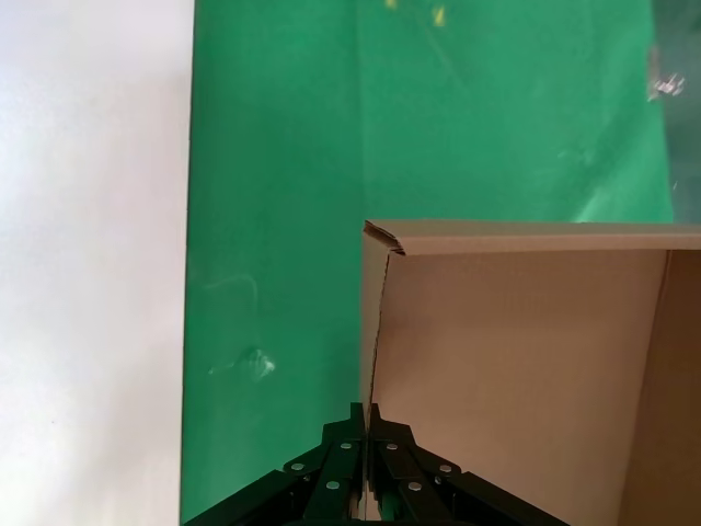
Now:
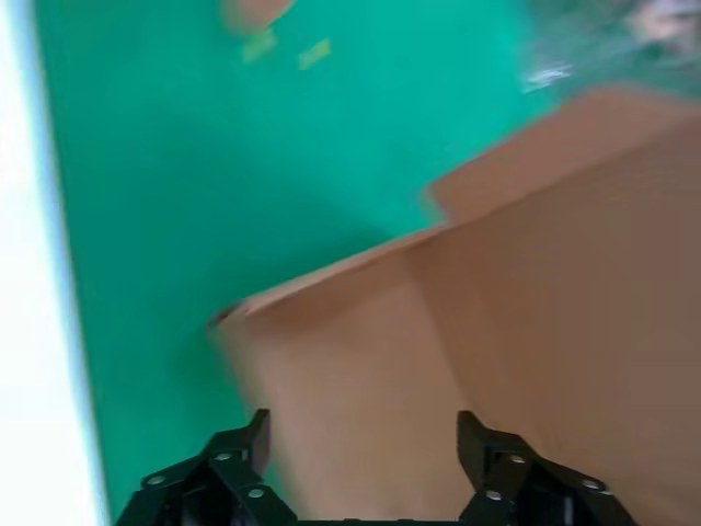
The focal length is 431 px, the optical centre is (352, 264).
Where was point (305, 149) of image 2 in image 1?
[405, 107]
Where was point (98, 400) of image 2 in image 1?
[195, 277]
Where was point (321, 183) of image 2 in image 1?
[413, 142]
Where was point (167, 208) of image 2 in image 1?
[278, 131]
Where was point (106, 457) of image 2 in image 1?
[193, 325]
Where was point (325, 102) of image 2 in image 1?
[432, 68]
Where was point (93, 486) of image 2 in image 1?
[179, 344]
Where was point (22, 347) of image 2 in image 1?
[146, 218]
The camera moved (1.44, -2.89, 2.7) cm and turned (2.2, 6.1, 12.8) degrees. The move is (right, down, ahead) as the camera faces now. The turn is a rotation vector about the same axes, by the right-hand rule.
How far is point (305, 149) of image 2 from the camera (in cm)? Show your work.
In image 1: (405, 107)
Lens distortion: small
Without the rotation = (405, 107) rotated by (-2.2, -6.1, -12.8) degrees = (325, 123)
Shift in y = 123 - 149 = -26 px
Pixels from centre = 123 - 264 = -141 px
Depth = (focal length × move down - pixels from centre × move ahead) / shift = (431 × (-2.89) - (-141) × 2.7) / (-26) = (-1245.59 - (-380.7)) / (-26) = -864.89 / (-26) = 33.3 cm
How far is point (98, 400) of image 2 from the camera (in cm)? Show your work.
In image 1: (195, 277)
Lens distortion: small
Without the rotation = (195, 277) rotated by (-2.2, -6.1, -12.8) degrees = (150, 336)
Shift in y = 336 - 400 = -64 px
Pixels from centre = 336 - 264 = 72 px
Depth = (focal length × move down - pixels from centre × move ahead) / shift = (431 × (-2.89) - 72 × 2.7) / (-64) = (-1245.59 - 194.4) / (-64) = -1439.99 / (-64) = 22.5 cm
